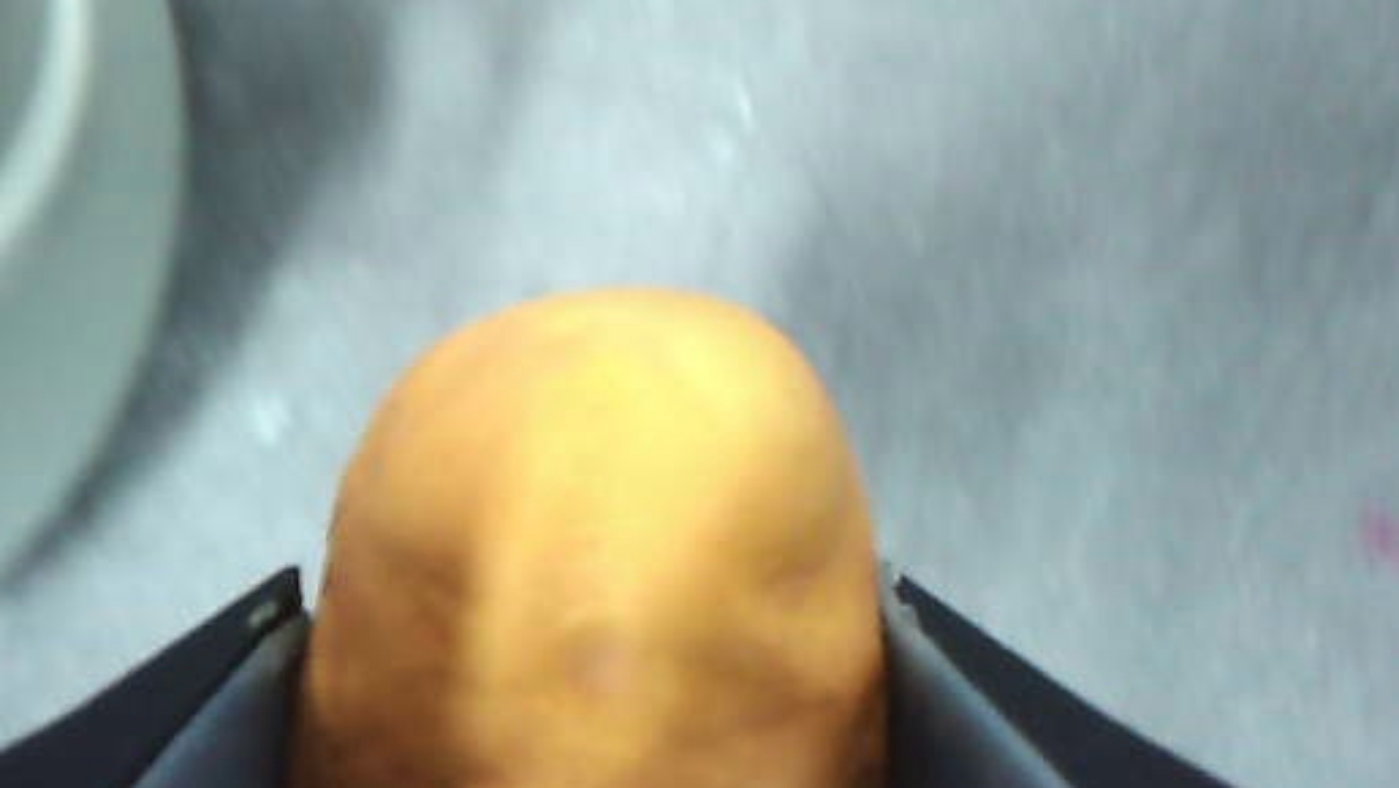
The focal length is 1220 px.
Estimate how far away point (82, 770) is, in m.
0.087
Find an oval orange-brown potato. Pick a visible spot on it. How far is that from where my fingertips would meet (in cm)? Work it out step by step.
Where the fingertips would meet: pixel (585, 599), depth ≈ 13.4 cm
Oval orange-brown potato: pixel (593, 686), depth ≈ 9.1 cm
Ahead = object depth - fingertip depth = 9.1 - 13.4 = -4.3 cm
Right of the fingertips ≈ 0.1 cm
Down from the fingertips ≈ -0.2 cm
Straight-line distance = √(ahead² + right² + down²) = √((-4.3)² + 0.1² + (-0.2)²) = 4.3 cm
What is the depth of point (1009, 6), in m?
0.277
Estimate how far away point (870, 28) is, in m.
0.280
